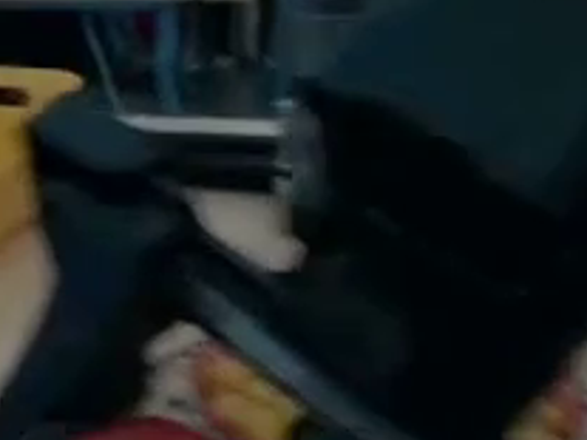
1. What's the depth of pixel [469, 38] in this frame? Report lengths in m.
Roughly 0.141 m
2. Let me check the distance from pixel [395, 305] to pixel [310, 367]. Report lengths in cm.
Roughly 2.1 cm
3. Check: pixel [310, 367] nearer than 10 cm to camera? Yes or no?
No
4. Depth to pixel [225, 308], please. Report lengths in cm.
Roughly 18.8 cm
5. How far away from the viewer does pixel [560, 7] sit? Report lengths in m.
Roughly 0.141 m
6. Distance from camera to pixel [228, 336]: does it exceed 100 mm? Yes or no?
Yes
